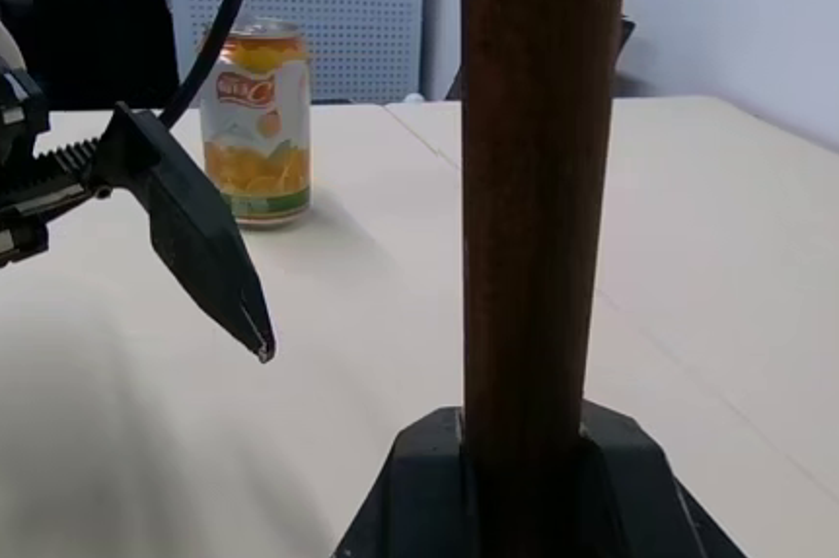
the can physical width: 58 mm
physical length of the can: 111 mm
